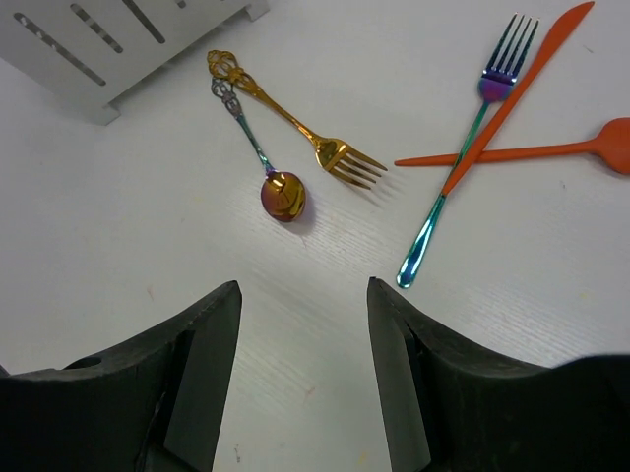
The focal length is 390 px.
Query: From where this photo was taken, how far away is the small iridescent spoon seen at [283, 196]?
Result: around 28.7 cm
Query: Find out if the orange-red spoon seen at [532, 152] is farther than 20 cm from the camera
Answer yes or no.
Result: yes
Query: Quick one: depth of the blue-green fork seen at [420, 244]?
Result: around 27.6 cm
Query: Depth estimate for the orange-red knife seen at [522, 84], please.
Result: around 28.2 cm
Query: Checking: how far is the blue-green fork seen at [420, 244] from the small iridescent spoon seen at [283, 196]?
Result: around 10.5 cm
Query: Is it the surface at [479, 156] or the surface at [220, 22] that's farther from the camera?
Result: the surface at [220, 22]
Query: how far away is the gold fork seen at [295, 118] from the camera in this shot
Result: around 31.9 cm
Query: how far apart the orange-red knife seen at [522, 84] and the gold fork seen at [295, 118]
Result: around 17.2 cm
